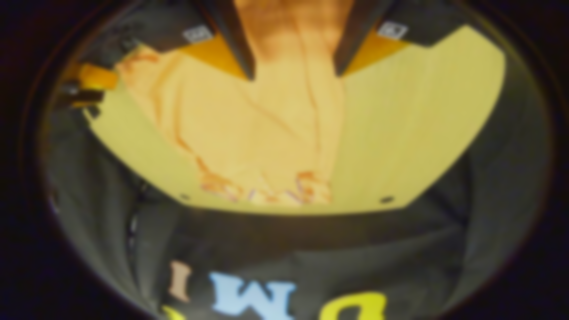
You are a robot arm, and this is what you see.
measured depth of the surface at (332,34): 5.2 in
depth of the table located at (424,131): 9.5 in
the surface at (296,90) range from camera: 8.2 in
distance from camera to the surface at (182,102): 9.2 in
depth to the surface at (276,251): 25.1 in
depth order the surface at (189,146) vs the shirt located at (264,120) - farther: The surface at (189,146)
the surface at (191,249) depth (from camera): 26.1 in
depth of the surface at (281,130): 11.1 in
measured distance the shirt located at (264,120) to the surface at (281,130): 1.3 in
